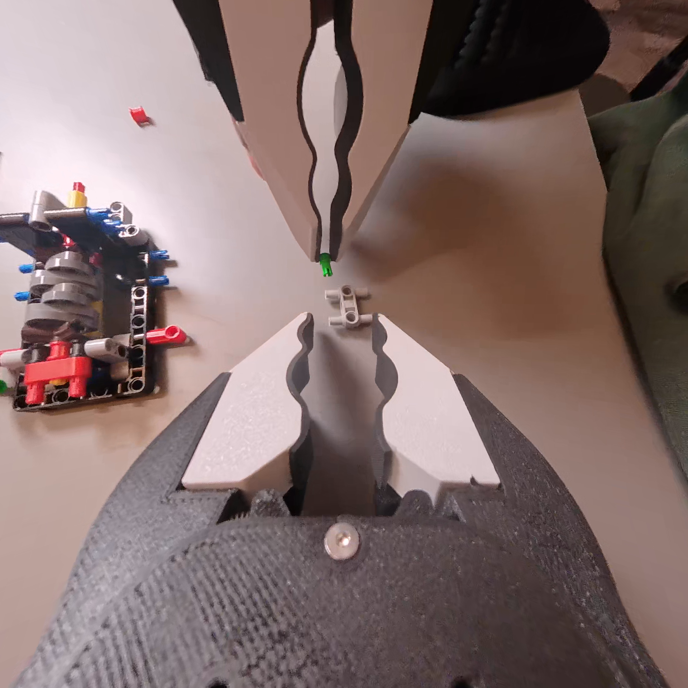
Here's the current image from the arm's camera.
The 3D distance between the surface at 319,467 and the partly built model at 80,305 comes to 13.2 centimeters.
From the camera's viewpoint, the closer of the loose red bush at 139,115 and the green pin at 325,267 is the green pin.
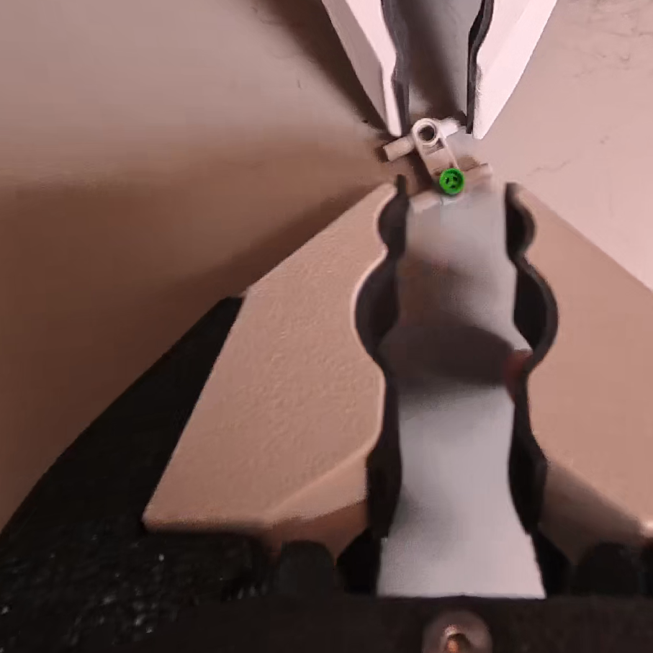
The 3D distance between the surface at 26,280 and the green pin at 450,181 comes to 11.6 centimeters.
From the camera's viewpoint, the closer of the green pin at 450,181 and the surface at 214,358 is the surface at 214,358.
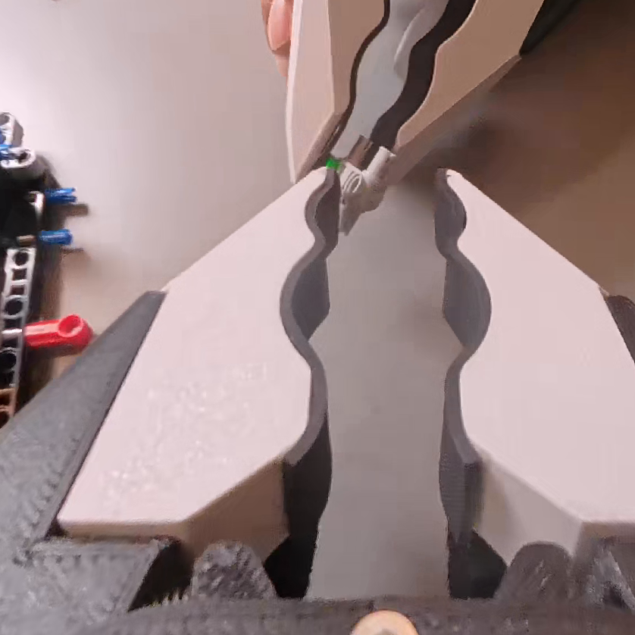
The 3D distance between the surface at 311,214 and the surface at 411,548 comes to 10.2 centimeters.
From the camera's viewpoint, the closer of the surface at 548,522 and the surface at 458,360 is the surface at 548,522.
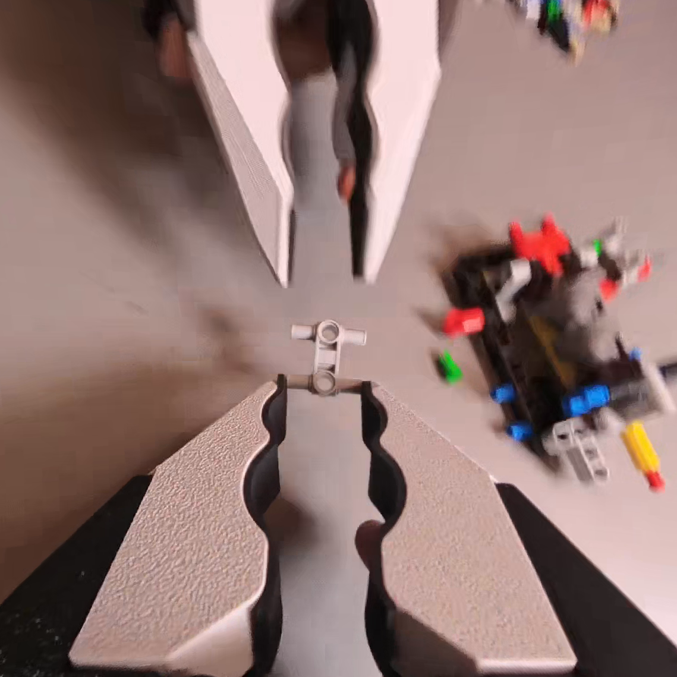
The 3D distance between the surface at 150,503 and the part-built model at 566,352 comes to 16.2 centimeters.
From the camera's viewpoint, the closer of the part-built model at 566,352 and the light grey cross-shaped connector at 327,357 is the light grey cross-shaped connector.
